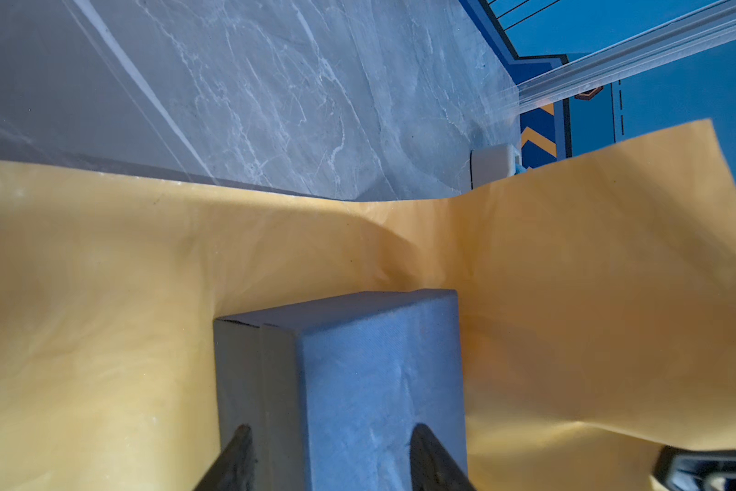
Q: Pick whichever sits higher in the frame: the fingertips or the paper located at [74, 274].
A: the paper located at [74, 274]
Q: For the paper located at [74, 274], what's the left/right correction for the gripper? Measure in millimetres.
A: left by 102
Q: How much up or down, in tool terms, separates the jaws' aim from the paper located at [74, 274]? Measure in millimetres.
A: up by 30
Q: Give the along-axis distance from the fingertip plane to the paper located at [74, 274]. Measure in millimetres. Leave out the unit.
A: 49
